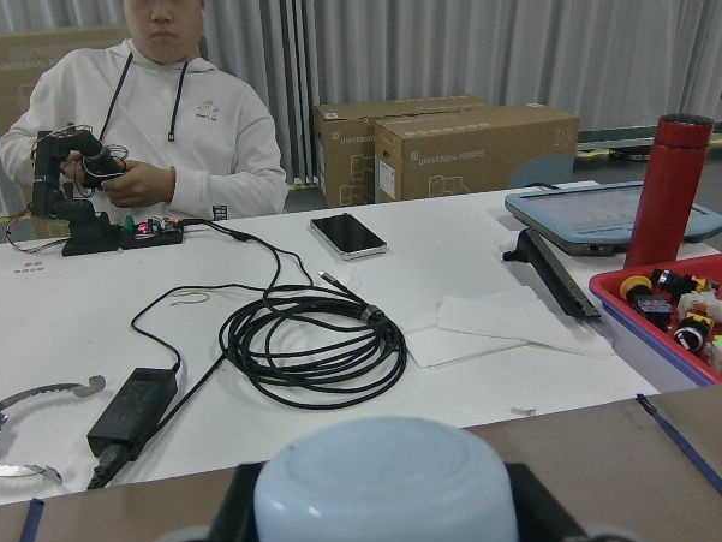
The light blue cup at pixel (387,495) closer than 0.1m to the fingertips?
yes
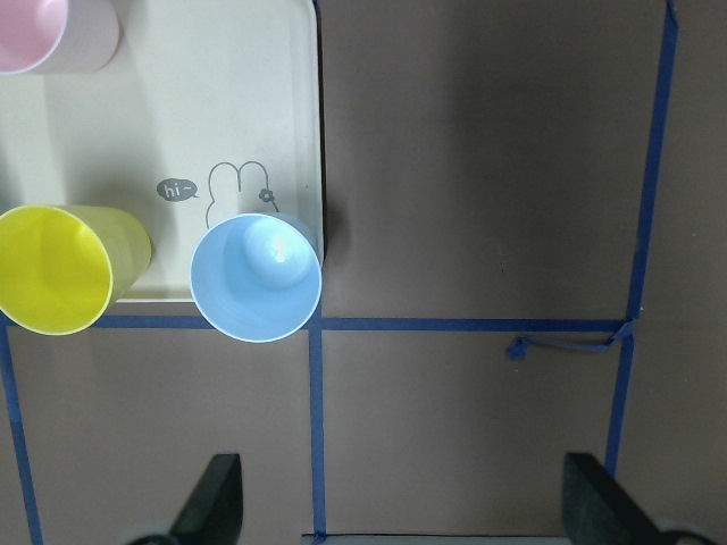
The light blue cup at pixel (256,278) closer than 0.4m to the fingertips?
yes
